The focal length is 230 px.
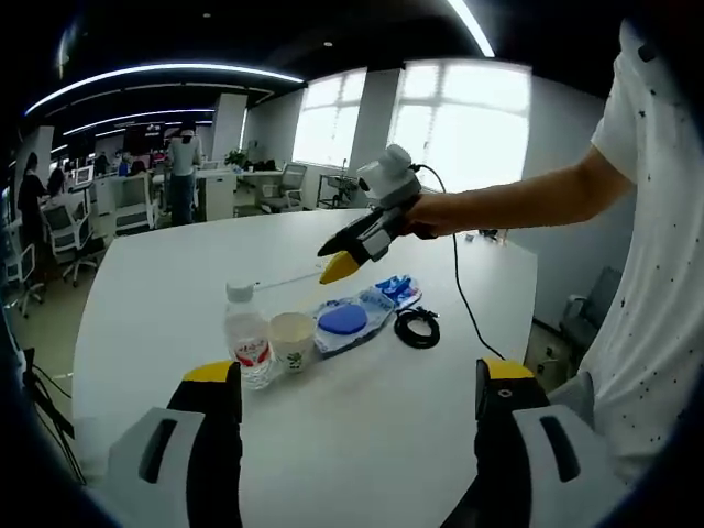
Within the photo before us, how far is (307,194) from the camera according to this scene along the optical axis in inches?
143.13

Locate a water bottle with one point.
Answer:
(248,339)

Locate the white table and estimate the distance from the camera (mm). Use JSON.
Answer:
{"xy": [165, 286], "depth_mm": 427}

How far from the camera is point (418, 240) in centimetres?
109.7

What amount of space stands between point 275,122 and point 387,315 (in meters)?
5.73

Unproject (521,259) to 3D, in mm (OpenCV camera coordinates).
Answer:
(1033, -15, 1205)

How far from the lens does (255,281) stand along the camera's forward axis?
545 mm

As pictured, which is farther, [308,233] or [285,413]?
[308,233]

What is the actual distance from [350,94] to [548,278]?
12.459 feet

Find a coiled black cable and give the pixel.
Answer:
(418, 327)

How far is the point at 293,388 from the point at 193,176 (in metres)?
2.81

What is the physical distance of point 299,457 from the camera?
0.20 m

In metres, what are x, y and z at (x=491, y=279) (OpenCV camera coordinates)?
(0.525, 0.073, 0.811)

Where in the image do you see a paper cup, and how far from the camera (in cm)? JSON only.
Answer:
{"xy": [293, 339], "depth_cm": 30.6}

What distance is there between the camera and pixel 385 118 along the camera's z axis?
271.0 centimetres

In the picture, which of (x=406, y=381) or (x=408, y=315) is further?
(x=408, y=315)

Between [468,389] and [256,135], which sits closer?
[468,389]

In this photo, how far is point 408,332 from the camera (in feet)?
1.47

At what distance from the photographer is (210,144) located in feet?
14.47

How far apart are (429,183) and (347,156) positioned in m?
1.50

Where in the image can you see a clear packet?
(361, 315)

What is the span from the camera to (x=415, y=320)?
0.51m
